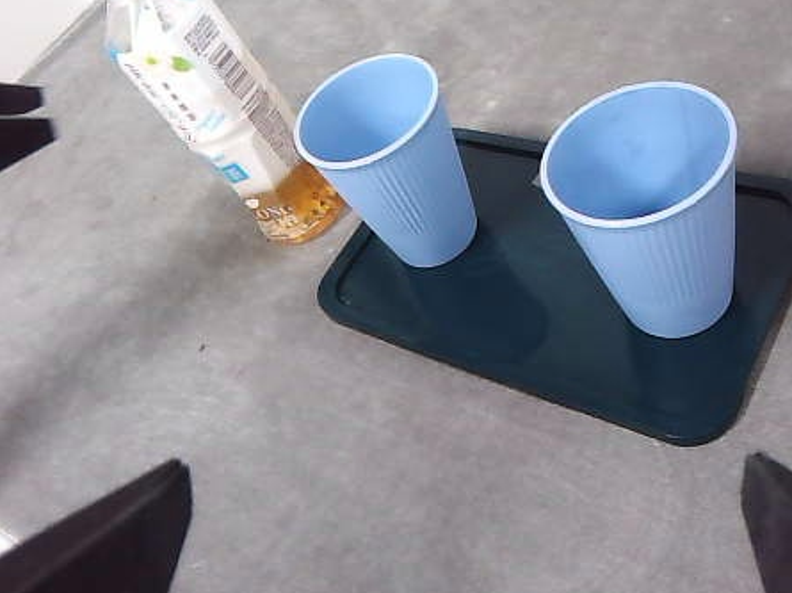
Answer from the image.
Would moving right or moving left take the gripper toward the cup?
right
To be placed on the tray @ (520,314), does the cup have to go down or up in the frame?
down
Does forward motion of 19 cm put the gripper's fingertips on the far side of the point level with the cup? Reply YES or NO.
NO
